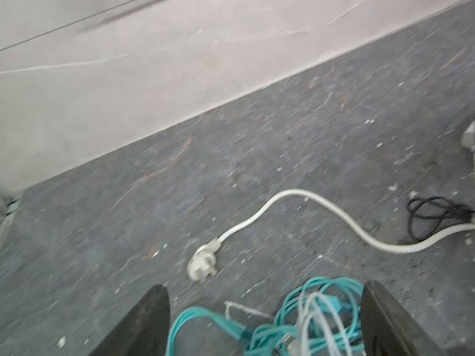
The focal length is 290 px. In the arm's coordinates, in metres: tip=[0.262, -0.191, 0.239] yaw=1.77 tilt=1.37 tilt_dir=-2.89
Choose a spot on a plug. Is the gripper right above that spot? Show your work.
Plug: at (201, 267)
Going straight down, the gripper lands: below the image
Error right in the image ≈ -0.120 m
Error up in the image ≈ 0.135 m
Image right, in the arm's axes = (cos(yaw), sin(yaw)) = (cos(1.77), sin(1.77)) = (-0.198, 0.980)
Image up, in the arm's axes = (-sin(yaw), cos(yaw)) = (-0.980, -0.198)
Move = error right × image right + error up × image up = -0.120 × (-0.198, 0.980) + 0.135 × (-0.980, -0.198) = (-0.109, -0.144) m
Target = tip + move = (0.262, -0.191) + (-0.109, -0.144) = (0.153, -0.335) m
Length of the move = √((-0.109)² + (-0.144)²) = 0.181 m
Lined up (within 0.02 m)? 0.181 ≥ 0.02, so no
